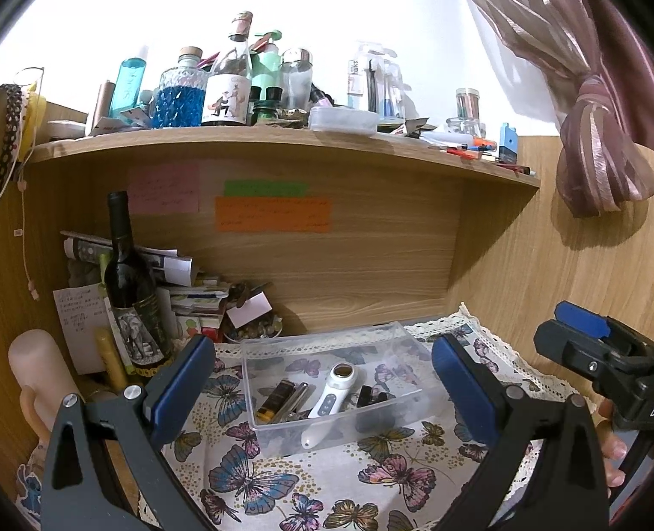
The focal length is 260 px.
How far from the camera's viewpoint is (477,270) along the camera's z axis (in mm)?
510

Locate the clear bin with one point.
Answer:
(337,349)

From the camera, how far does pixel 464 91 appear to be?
404 mm

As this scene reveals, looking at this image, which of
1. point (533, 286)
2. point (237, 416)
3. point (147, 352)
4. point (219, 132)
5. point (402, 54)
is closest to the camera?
point (219, 132)

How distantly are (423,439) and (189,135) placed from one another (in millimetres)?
432

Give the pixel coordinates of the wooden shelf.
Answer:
[281,143]

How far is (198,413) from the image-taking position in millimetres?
282

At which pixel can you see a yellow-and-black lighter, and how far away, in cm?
[275,398], 32.4 cm

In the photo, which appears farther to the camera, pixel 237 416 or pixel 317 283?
pixel 317 283

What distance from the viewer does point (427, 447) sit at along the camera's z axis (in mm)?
257

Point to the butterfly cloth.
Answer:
[281,490]

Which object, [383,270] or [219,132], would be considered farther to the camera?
[383,270]

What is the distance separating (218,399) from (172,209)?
1.056 ft

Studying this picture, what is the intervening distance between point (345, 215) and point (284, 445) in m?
0.40

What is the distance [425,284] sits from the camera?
594mm

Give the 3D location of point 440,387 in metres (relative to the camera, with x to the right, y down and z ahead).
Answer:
(0.143, 0.154, 0.284)

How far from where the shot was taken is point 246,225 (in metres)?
0.45

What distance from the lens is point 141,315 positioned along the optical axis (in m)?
0.26

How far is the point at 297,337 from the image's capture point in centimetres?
37.2

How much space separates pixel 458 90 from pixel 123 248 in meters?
0.65

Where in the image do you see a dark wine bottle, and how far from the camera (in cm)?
(132, 285), 25.1 cm

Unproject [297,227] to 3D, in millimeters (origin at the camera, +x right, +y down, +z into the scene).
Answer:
(-53, -69, 474)
